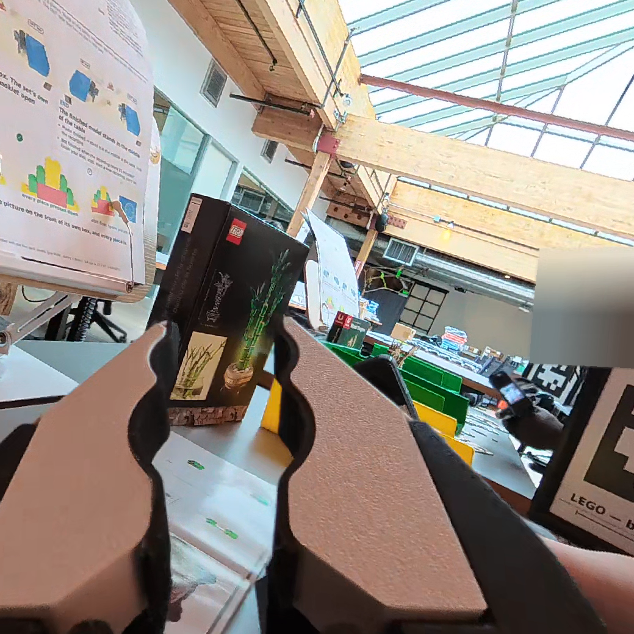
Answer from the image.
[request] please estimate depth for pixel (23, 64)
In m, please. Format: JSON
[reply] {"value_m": 0.400}
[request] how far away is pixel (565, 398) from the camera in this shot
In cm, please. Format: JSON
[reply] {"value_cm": 179.4}
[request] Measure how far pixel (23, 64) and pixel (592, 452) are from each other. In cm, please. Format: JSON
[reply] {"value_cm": 85.2}
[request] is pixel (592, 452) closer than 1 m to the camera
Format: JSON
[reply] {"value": true}
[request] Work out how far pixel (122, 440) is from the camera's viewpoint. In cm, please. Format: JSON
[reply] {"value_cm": 8.3}
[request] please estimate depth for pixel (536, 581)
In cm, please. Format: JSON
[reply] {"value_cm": 6.9}
